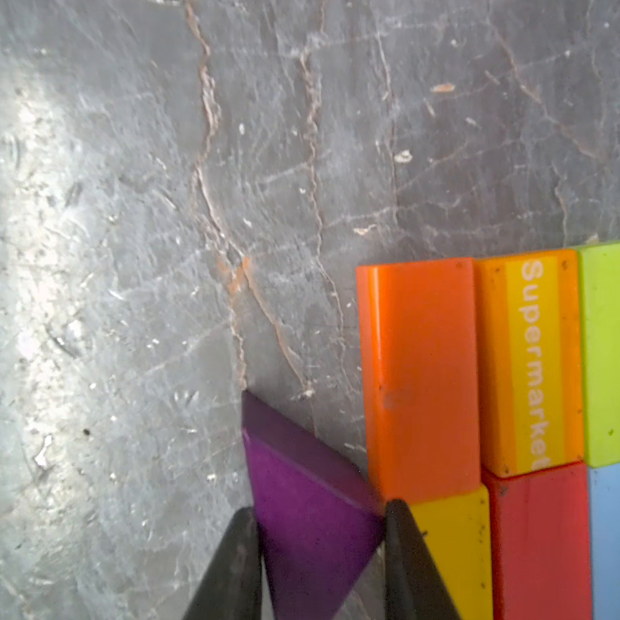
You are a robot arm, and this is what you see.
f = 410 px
How far is the fingertip position from the purple prism? Reply in plain English. Measured at the fingertips, my distance to the purple prism is 13 mm.
